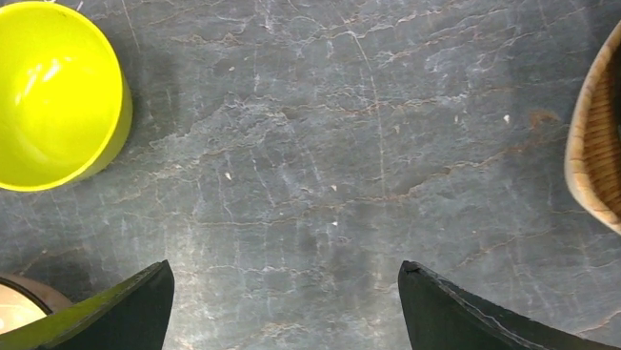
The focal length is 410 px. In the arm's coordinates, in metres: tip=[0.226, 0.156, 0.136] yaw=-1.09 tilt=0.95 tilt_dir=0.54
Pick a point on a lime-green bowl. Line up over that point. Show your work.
Lime-green bowl: pixel (34, 96)
Where the gripper would land: (301, 260)
Gap right in the image ≈ -0.184 m
Gap up in the image ≈ 0.113 m
Image right, in the arm's axes = (cos(yaw), sin(yaw)) = (cos(-1.09), sin(-1.09)) = (0.462, -0.887)
Image up, in the arm's axes = (-sin(yaw), cos(yaw)) = (0.887, 0.462)
Move = gap right × image right + gap up × image up = -0.184 × (0.462, -0.887) + 0.113 × (0.887, 0.462) = (0.015, 0.215) m
Goal = tip + move = (0.226, 0.156) + (0.015, 0.215) = (0.241, 0.371) m
Length of the move = √(0.015² + 0.215²) = 0.216 m
Already lined up (within 0.02 m)? 0.216 ≥ 0.02, so no
